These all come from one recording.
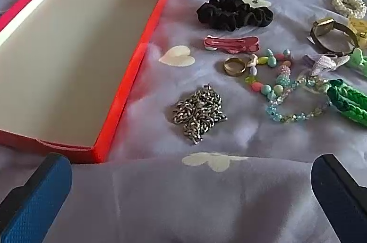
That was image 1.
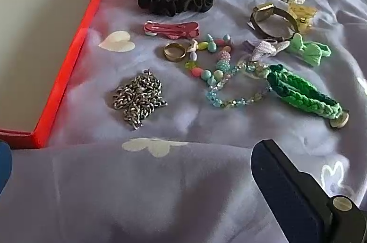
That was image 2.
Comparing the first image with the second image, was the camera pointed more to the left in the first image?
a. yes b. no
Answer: a. yes
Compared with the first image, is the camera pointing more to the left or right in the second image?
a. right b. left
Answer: a. right
